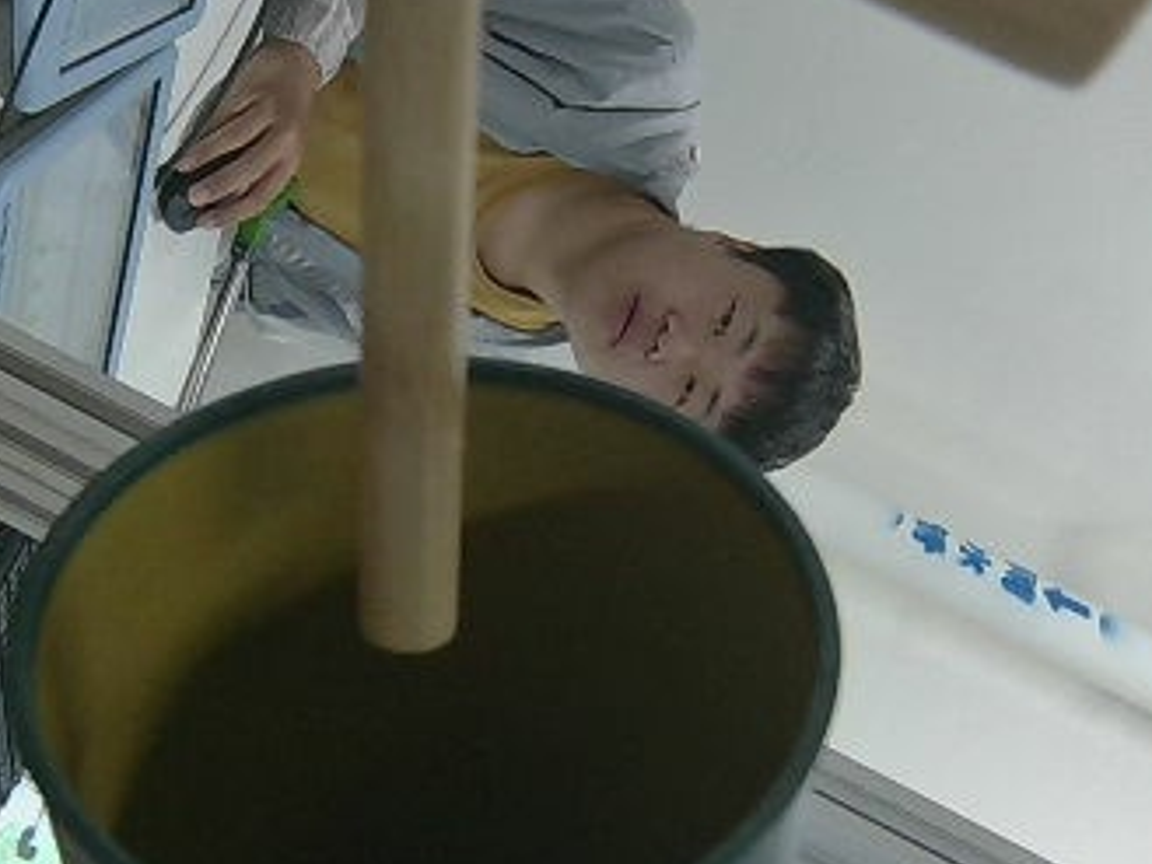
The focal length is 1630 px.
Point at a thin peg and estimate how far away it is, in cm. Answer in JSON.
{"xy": [414, 183], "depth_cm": 14.2}
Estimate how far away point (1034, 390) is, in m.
2.627
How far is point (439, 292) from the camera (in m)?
0.150
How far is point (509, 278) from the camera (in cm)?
153.3
